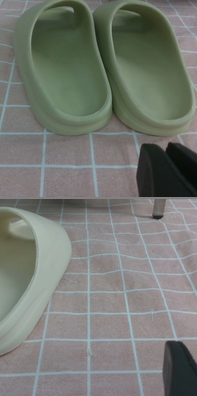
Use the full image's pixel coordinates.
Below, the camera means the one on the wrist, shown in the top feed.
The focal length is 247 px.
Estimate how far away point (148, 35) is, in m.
0.349
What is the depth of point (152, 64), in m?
0.322
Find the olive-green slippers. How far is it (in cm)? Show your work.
Position in the image: (101, 69)
Edge pixels: (19, 68), (185, 68)
Size in the image = 185 - 19 = 166 px
Actual size: about 19.5 cm
Depth = focal length * actual size / size in the image = 247 * 19.5 / 166 = 29.0 cm
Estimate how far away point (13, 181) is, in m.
0.221
